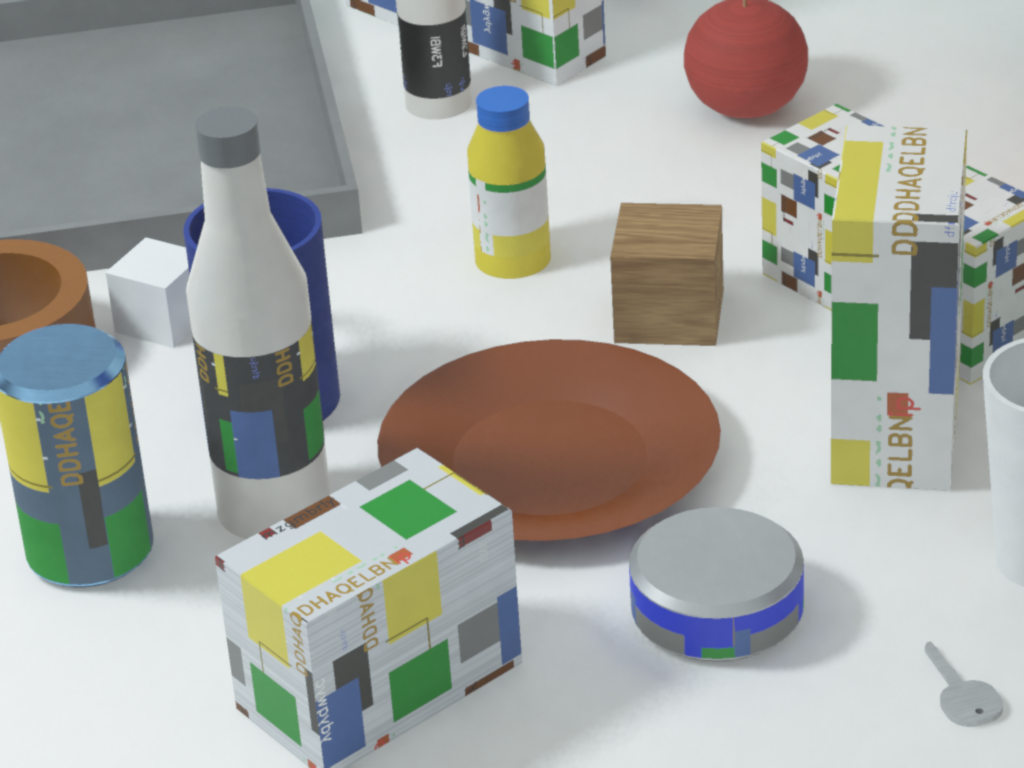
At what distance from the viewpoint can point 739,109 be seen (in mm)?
1856

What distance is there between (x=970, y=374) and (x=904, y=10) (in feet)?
1.42

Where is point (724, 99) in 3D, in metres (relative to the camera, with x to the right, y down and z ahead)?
(0.130, -0.175, 1.852)

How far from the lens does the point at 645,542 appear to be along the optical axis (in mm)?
1478

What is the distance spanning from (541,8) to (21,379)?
0.56 m

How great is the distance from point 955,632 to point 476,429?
297 mm

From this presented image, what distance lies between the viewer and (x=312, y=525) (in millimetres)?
1407

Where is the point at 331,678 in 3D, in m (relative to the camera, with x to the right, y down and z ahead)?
(-0.082, 0.134, 1.373)

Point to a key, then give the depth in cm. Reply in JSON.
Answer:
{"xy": [965, 695], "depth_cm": 141.9}

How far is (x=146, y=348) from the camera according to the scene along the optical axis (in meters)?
1.71

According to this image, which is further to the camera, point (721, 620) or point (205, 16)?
point (205, 16)

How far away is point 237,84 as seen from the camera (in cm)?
195.0

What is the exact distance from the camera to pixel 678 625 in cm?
144.4

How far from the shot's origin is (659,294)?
1663 mm

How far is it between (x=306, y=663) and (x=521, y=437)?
0.28 meters

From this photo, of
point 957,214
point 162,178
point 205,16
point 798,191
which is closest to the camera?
point 957,214

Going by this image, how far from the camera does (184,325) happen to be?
1711mm

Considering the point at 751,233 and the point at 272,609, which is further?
the point at 751,233

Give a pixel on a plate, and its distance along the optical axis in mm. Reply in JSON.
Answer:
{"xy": [561, 432], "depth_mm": 1611}
